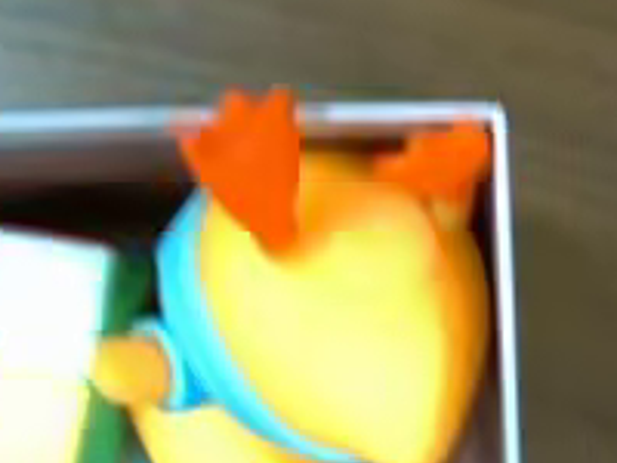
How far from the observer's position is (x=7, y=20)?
248mm

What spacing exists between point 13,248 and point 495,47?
11.6 cm

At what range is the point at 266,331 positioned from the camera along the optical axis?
147 millimetres

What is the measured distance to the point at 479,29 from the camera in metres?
0.234

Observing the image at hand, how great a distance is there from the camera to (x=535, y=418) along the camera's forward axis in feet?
0.736

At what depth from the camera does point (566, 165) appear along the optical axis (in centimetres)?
22.8

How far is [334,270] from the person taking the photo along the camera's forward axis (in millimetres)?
144

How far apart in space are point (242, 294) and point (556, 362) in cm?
10.4

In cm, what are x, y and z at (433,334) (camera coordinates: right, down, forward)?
(1.8, 1.5, 14.0)

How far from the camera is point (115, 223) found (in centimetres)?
22.8

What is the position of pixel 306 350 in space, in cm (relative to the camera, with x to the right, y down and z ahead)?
(0.0, 1.7, 14.5)

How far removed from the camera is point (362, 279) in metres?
0.143

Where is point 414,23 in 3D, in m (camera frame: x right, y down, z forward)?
(0.025, -0.048, 0.236)

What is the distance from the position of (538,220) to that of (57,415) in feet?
0.373

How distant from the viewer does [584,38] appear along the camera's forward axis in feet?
0.756
